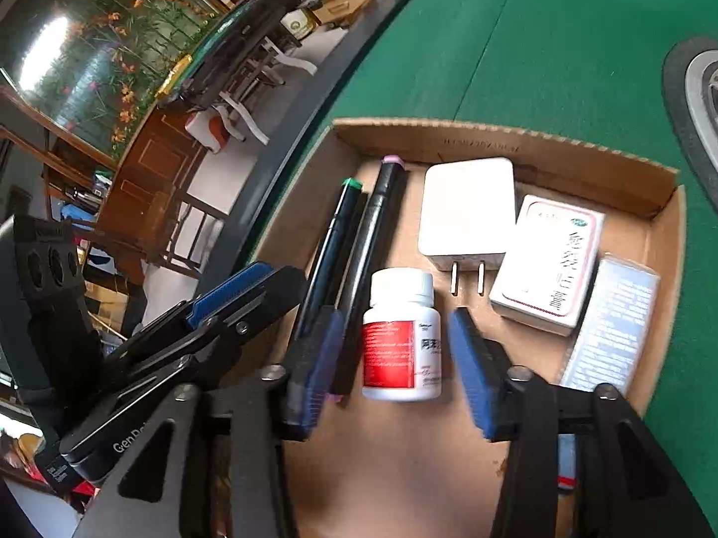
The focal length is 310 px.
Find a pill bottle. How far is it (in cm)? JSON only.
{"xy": [402, 366], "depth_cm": 10.8}
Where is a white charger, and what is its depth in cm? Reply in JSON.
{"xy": [468, 211], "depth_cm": 13.0}
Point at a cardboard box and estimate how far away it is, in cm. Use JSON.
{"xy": [382, 469], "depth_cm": 12.2}
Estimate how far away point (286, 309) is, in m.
0.121
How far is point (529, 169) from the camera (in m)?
0.137
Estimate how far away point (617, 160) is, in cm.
9.9
